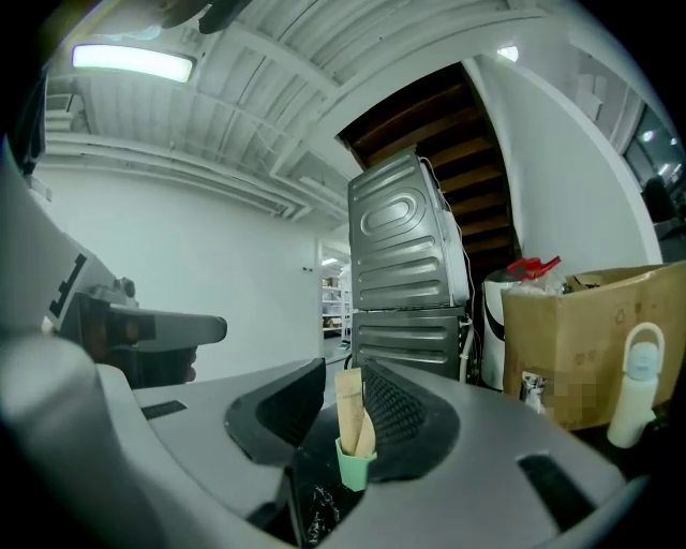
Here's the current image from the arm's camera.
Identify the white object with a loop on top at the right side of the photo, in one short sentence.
It looks like a white bottle with a carrying loop.
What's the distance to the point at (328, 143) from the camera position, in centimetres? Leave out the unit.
120.2
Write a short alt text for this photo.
Fisheye view of gripper jaws in a white-walled indoor space
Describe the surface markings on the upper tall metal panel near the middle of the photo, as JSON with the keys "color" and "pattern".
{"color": "silver-gray", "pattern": "raised horizontal ridges with concentric ovals in the middle"}
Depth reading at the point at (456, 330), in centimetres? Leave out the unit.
50.6
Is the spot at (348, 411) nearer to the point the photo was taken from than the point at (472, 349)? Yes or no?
yes
